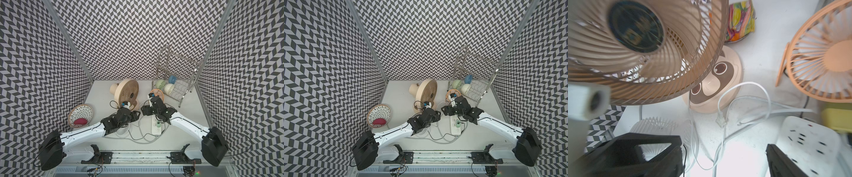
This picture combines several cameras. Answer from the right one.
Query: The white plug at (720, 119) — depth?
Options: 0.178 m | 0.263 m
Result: 0.263 m
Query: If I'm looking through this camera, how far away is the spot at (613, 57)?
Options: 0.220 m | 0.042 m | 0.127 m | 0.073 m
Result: 0.127 m
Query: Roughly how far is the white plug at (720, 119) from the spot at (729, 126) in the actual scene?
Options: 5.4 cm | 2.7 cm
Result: 2.7 cm
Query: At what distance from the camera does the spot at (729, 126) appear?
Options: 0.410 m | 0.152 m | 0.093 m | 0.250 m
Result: 0.250 m
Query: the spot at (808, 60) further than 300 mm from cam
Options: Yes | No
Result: No
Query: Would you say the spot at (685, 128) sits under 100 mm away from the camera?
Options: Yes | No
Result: No
